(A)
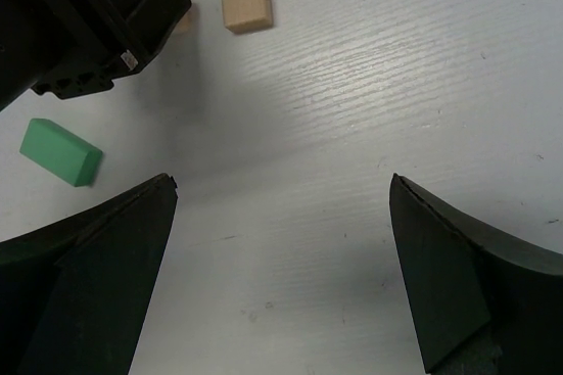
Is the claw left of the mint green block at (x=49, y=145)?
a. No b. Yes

a

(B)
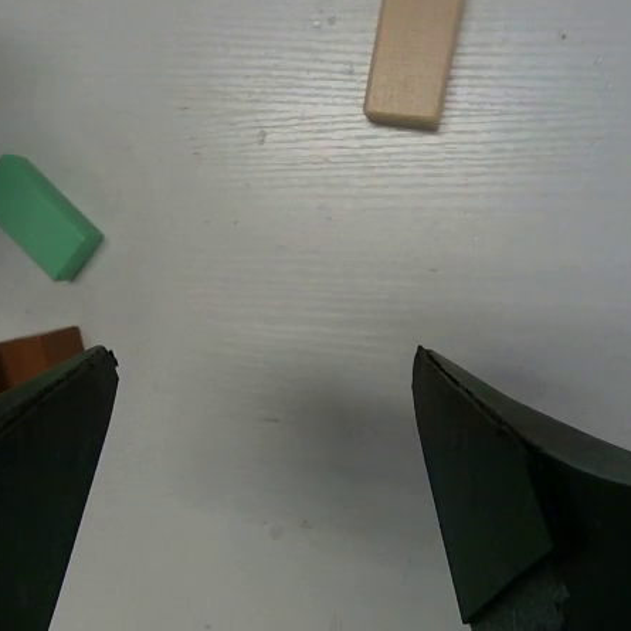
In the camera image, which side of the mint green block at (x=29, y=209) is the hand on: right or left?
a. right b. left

a

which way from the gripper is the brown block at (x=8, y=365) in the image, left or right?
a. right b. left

b

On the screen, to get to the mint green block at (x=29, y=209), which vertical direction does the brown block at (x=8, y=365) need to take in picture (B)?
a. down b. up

b

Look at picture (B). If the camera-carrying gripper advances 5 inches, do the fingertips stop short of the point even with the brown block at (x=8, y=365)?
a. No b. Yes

a

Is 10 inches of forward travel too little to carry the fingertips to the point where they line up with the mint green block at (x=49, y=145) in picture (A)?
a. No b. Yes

a

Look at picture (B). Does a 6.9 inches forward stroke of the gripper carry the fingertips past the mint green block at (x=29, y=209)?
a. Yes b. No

a

